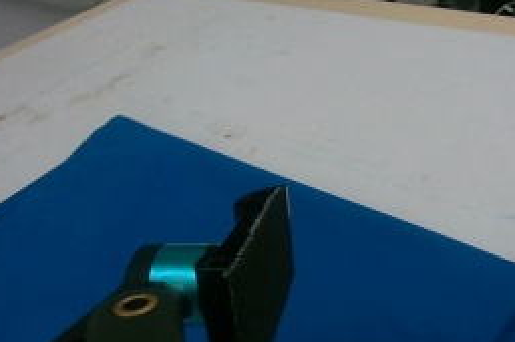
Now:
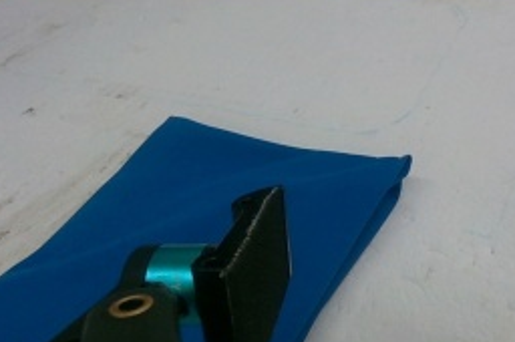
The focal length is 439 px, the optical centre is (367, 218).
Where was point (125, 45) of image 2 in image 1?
[230, 76]
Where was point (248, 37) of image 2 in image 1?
[361, 80]
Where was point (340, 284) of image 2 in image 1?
out of view
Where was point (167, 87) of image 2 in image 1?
[279, 131]
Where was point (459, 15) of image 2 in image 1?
out of view
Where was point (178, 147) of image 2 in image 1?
[299, 210]
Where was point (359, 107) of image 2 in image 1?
[498, 183]
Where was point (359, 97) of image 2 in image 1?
[496, 170]
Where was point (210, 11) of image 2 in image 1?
[317, 45]
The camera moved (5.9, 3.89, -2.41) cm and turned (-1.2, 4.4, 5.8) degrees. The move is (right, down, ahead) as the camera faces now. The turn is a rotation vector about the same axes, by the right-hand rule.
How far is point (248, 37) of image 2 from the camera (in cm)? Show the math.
Match in image 1: (361, 80)
Lens distortion: small
Corrected for the turn = (361, 80) rotated by (1.2, -4.4, -5.8) degrees = (312, 72)
Shift in x = 312 - 248 = 64 px
Pixels from centre = 312 - 367 = -55 px
Depth = (focal length * move right - pixels from centre * move ahead) / shift = (439 * 5.9 - (-55) * (-2.41)) / 64 = (2590.1 - 132.55) / 64 = 2457.55 / 64 = 38.4 cm
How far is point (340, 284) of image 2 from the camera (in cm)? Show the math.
Match in image 1: out of view, so can't triangulate
Depth ≈ 19.7 cm
